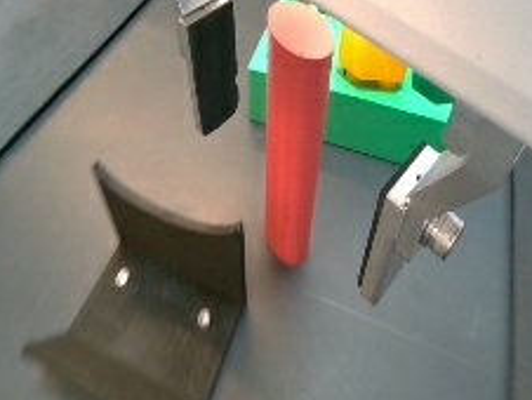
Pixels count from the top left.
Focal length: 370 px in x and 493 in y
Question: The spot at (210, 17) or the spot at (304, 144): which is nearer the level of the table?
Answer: spot at (304, 144)

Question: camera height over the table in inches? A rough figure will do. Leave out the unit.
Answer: 10

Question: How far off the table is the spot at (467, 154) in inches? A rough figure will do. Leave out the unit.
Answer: 8

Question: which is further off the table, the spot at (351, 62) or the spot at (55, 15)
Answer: spot at (351, 62)

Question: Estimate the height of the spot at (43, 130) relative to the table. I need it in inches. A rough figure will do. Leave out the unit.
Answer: 0

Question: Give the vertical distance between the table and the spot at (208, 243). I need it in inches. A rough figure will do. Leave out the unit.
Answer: 2

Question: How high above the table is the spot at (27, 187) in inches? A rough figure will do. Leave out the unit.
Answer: 0

